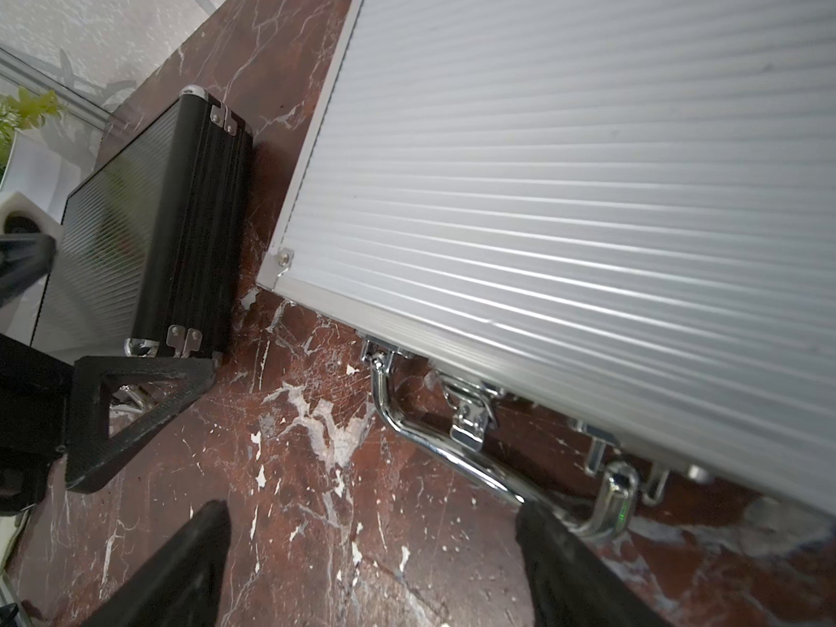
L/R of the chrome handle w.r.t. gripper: right
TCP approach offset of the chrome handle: 11 mm
